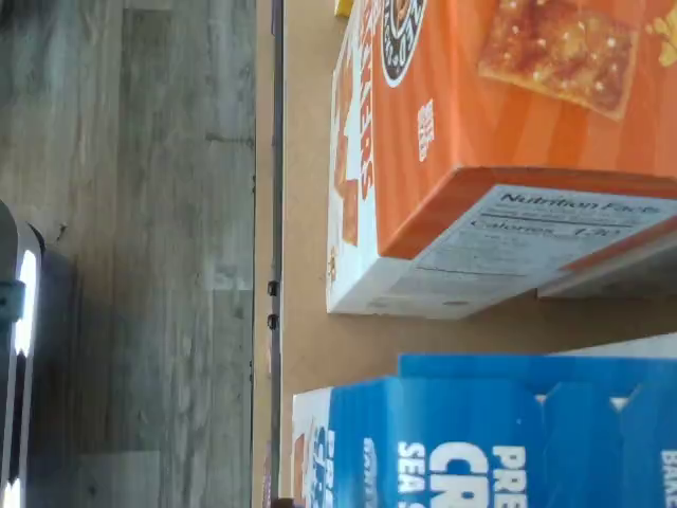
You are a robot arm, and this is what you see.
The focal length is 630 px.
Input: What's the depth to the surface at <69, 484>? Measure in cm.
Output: It's 94.5 cm away.
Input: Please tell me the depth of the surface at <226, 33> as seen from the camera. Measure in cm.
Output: Approximately 114.7 cm.
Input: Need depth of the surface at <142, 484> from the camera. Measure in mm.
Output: The surface at <142, 484> sits about 961 mm away.
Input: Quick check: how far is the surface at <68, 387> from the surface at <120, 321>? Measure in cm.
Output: 12.2 cm or so.
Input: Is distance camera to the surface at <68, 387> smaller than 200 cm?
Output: yes
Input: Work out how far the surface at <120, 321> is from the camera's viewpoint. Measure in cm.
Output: 100.7 cm or so.
